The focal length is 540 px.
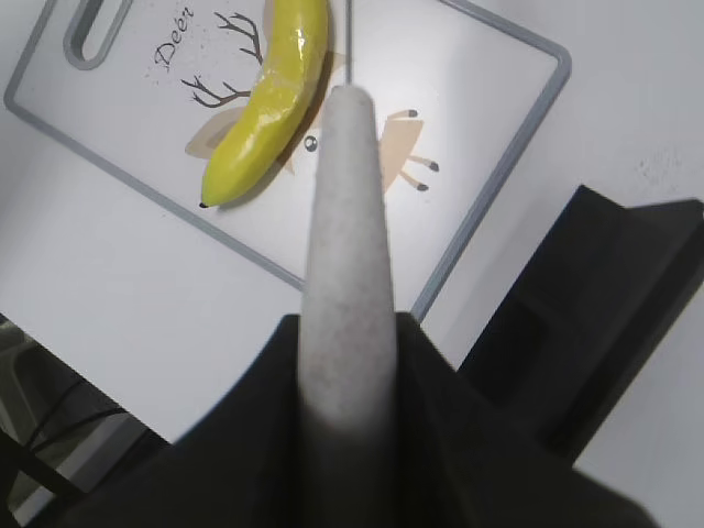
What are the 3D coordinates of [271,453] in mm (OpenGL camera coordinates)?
(-11, -27, -71)

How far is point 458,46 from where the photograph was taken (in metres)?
0.348

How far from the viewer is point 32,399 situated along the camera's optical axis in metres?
1.322

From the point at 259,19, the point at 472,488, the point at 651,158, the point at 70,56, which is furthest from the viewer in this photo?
the point at 70,56

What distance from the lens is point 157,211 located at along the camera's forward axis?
1.348 feet

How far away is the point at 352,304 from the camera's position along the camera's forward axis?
0.095m

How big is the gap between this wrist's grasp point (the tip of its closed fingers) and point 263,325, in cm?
28.4

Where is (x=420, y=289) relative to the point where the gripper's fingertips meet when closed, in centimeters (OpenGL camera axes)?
(4.6, -0.5, -24.0)

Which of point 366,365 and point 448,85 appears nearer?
point 366,365

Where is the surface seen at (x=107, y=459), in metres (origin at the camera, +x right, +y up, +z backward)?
(-0.350, -0.306, -0.772)

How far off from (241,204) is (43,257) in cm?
18.0

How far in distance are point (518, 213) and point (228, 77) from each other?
22.3 cm

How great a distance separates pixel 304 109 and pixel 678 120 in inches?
9.03

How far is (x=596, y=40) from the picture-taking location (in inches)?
13.07

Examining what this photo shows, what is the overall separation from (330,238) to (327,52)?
0.972 ft

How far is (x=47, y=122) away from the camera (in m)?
0.429

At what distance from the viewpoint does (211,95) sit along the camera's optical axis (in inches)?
15.42

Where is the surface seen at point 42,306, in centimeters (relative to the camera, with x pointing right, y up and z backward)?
(-25.3, -5.1, -44.1)

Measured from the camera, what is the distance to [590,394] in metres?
0.228

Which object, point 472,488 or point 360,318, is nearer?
point 472,488

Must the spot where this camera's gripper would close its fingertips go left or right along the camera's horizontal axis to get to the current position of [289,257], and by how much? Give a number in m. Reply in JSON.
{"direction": "left", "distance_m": 0.045}

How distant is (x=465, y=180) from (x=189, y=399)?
0.262 m

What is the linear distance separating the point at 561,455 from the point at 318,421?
18.0 centimetres

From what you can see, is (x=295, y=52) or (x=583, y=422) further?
(x=295, y=52)

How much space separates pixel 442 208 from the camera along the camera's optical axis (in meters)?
0.355

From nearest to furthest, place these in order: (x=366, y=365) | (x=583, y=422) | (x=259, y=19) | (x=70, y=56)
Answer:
(x=366, y=365) < (x=583, y=422) < (x=259, y=19) < (x=70, y=56)

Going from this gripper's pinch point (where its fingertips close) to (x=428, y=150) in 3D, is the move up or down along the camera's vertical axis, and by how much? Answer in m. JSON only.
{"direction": "up", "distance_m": 0.087}
